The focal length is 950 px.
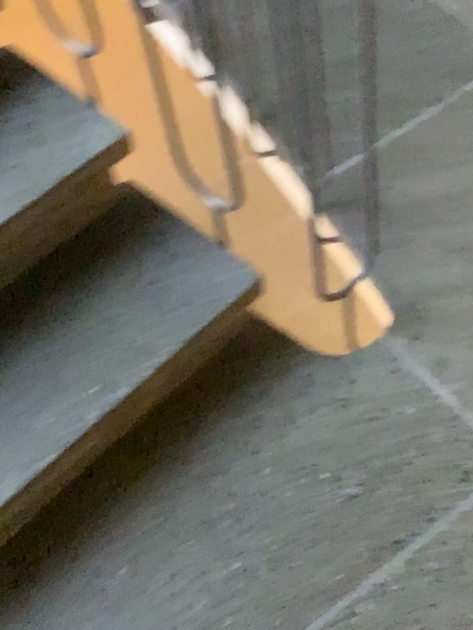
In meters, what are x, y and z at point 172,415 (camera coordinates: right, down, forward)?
(-0.11, 0.17, 1.60)

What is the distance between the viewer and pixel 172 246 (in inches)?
64.8

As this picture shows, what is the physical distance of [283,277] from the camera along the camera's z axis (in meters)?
1.61

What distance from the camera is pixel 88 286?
1.61 metres

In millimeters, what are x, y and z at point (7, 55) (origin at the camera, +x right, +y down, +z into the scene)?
(-431, -490, 1809)

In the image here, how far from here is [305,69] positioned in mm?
1927

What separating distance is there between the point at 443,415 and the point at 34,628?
0.71 meters

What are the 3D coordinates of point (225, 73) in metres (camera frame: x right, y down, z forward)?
(-0.02, -0.48, 1.89)

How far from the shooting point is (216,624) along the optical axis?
4.54 ft

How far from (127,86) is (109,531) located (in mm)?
1083

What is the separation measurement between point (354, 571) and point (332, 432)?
0.76 ft

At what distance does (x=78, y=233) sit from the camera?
1.69 metres

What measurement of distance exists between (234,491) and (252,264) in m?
0.38

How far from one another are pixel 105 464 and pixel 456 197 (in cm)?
82

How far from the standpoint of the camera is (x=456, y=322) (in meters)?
1.63

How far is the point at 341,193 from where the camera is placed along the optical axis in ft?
6.18

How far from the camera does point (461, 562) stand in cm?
138
